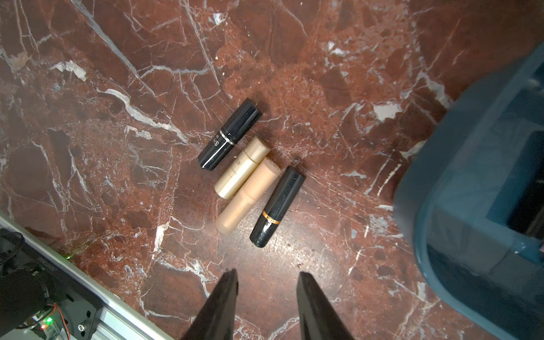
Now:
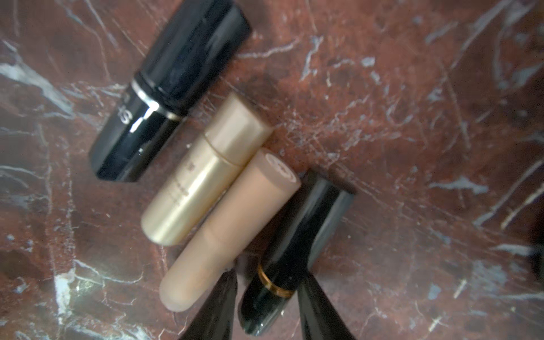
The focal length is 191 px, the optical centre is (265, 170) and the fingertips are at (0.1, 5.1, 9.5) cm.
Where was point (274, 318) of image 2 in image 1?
[270, 235]
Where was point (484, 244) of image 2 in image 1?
[371, 205]
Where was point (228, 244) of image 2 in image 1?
[252, 197]
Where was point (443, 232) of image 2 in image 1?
[351, 198]
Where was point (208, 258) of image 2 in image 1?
[242, 204]
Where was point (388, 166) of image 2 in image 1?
[321, 166]
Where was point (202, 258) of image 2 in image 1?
[239, 204]
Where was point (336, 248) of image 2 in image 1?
[302, 208]
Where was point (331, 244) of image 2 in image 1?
[299, 205]
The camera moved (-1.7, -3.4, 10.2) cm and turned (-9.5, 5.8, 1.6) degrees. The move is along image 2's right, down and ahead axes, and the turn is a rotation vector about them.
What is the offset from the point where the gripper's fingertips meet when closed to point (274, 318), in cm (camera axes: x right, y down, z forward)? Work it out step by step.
Match in image 1: (270, 235)
Lens distortion: small
Corrected for the turn = (270, 235) rotated by (9.5, -5.8, -1.6) degrees = (252, 201)
Disparity in y = 201 - 318 = -117 px
Pixels from centre = 201 - 170 = 31 px
Depth = (focal length × move down - pixels from centre × move ahead) / disparity = (191 × (-3.4) - 31 × 10.2) / (-117) = (-649.4 - 316.2) / (-117) = -965.6 / (-117) = 8.3 cm
Right of the camera ≈ 0.4 cm
Down from the camera ≈ 5.9 cm
From the fingertips = (right, down, depth) - fingertips = (0.4, 5.9, 8.3) - (0.1, 5.1, 9.5) = (0.3, 0.8, -1.2) cm
Between the fingers? yes
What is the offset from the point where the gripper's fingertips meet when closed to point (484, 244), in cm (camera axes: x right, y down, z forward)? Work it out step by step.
Match in image 1: (371, 205)
Lens distortion: small
Corrected for the turn = (371, 205) rotated by (9.5, -5.8, -1.6) degrees = (346, 170)
Disparity in x = 346 - 484 = -138 px
Pixels from centre = 346 - 265 = 81 px
Depth = (focal length × move right - pixels from centre × move ahead) / disparity = (191 × (-1.7) - 81 × 10.2) / (-138) = (-324.7 - 826.2) / (-138) = -1150.9 / (-138) = 8.3 cm
Right of the camera ≈ 9.6 cm
Down from the camera ≈ 3.0 cm
From the fingertips = (right, down, depth) - fingertips = (9.6, 3.0, 8.3) - (0.1, 5.1, 9.5) = (9.5, -2.1, -1.2) cm
Between the fingers? no
